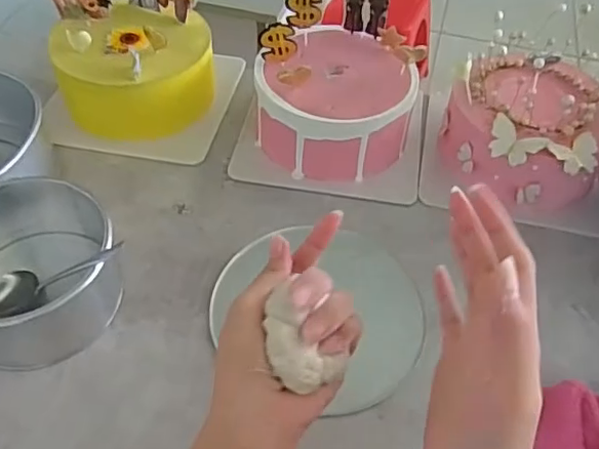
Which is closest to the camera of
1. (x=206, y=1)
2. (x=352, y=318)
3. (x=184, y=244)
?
(x=352, y=318)

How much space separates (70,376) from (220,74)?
0.417 meters

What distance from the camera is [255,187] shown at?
634 millimetres

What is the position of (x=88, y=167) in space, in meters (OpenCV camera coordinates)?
(-0.230, -0.063, 0.644)

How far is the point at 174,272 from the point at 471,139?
1.078 feet

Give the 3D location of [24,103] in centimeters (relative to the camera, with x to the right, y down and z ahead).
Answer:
(-28.8, -12.8, 61.6)

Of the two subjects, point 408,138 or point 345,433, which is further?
point 408,138

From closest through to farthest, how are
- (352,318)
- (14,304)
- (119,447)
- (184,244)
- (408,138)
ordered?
1. (352,318)
2. (119,447)
3. (14,304)
4. (184,244)
5. (408,138)

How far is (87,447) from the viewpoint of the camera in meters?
0.455

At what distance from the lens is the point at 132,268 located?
22.17 inches

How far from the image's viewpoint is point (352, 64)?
2.082 ft

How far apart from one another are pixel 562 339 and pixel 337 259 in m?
0.217

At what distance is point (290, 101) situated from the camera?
0.603m

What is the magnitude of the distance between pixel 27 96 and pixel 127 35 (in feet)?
0.441

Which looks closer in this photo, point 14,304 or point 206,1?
point 14,304

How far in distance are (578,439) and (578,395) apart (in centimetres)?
3.8

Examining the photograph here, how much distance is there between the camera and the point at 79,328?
523mm

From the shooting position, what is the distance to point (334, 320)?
11.99 inches

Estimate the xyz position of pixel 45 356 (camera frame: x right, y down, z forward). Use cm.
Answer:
(-21.7, 11.2, 51.5)

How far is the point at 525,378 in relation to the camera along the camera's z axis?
238 mm

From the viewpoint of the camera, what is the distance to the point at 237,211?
611 mm

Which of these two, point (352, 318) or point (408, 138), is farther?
point (408, 138)

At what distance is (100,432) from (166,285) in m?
0.139
